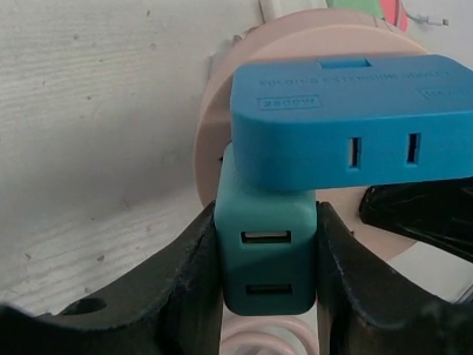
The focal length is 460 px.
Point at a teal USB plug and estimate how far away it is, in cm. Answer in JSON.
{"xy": [265, 228], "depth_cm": 11.1}
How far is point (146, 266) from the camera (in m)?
0.09
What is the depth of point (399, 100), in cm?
10.2
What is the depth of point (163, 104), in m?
0.26
